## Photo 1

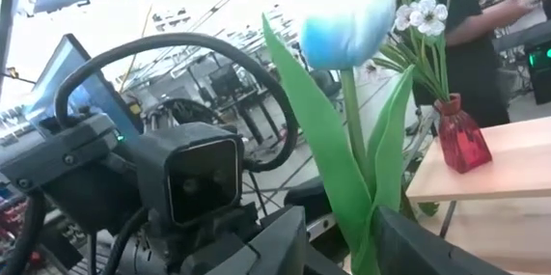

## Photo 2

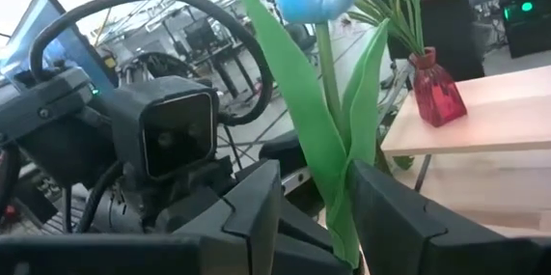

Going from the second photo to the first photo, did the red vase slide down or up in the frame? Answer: Down.
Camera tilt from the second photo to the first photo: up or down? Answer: Up.
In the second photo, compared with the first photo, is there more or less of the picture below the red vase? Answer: More.
